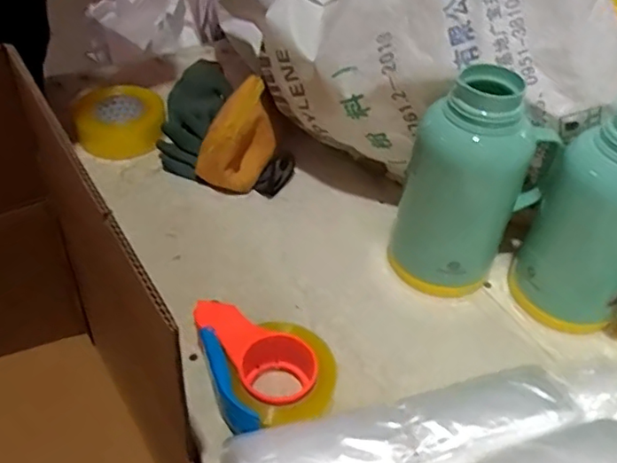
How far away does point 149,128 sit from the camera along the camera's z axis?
2.987ft

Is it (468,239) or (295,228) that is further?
(295,228)

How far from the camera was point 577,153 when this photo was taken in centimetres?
63.1

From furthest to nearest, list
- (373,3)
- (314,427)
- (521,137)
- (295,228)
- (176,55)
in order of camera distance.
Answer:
(176,55) > (295,228) > (373,3) > (521,137) > (314,427)

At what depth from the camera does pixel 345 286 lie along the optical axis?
0.742m

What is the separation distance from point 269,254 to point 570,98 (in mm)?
394

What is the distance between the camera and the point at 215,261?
740 mm

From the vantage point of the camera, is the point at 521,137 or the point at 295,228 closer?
the point at 521,137

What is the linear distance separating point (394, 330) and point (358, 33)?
35.6cm

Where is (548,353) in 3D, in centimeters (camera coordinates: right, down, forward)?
(27.4, 13.9, 67.8)

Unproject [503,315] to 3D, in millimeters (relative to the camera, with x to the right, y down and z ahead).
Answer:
(237, 102, 721)

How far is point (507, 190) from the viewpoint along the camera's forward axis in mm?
660

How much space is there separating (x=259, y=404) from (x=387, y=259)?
0.289 meters

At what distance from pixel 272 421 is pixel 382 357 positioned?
160mm

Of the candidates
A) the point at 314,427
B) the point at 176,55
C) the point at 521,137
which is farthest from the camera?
the point at 176,55

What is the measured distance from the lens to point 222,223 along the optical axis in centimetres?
78.8

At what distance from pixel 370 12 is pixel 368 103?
4.12 inches

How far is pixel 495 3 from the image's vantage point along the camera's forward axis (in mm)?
651

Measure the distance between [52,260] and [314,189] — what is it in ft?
1.272

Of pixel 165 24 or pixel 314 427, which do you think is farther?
pixel 165 24

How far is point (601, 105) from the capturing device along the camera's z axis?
0.649 meters

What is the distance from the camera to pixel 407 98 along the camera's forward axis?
70.9 cm

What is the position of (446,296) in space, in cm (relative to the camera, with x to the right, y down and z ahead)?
(17.3, 8.2, 74.4)
